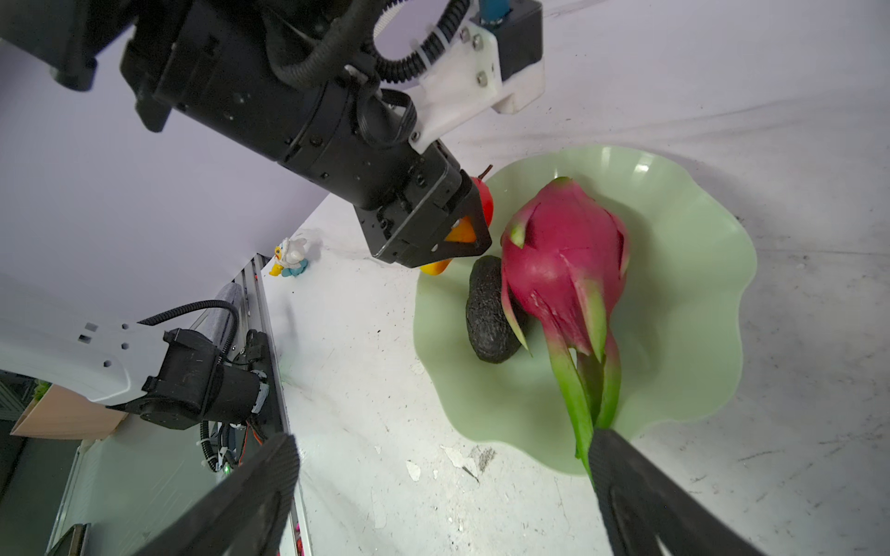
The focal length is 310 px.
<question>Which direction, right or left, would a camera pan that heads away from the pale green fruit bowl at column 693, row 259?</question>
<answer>left</answer>
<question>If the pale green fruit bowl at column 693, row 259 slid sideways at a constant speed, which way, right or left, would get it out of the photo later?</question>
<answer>left</answer>
